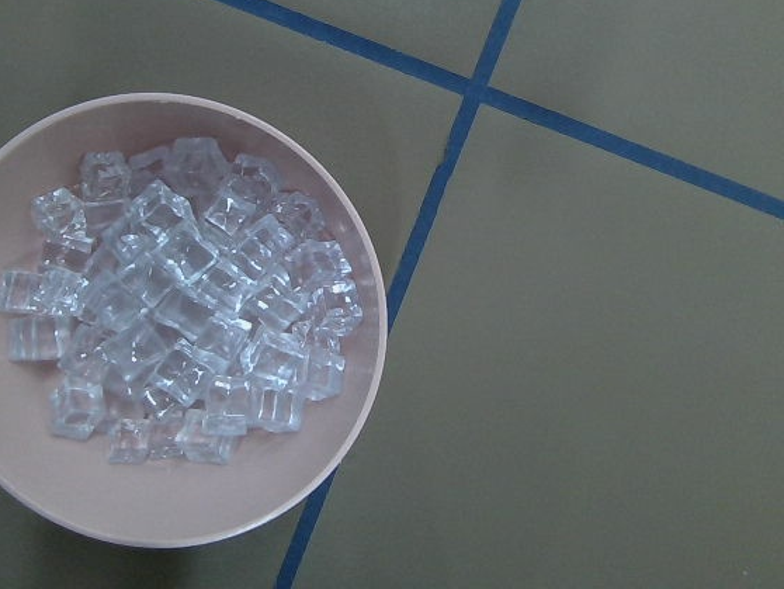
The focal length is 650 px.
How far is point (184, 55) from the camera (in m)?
0.369
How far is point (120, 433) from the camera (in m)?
0.339
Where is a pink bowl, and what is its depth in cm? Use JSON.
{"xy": [167, 503], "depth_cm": 32.3}
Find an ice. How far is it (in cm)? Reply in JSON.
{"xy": [17, 287], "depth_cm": 32.5}
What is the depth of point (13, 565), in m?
0.394
